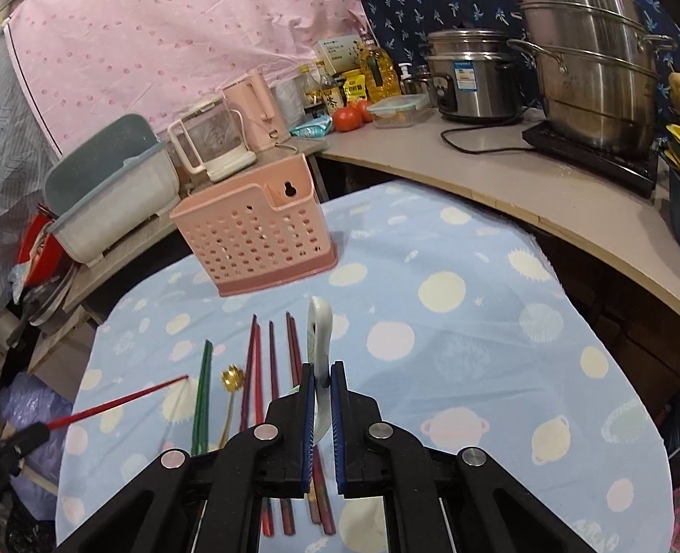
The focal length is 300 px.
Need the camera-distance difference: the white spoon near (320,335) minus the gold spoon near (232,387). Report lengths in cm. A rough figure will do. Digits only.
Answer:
-18
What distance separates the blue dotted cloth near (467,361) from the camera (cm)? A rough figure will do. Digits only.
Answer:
24
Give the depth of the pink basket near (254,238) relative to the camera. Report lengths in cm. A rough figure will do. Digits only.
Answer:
36
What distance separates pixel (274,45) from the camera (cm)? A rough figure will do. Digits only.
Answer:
85
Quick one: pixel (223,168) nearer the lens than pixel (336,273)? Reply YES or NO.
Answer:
NO
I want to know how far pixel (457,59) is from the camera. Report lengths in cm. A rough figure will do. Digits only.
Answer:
53
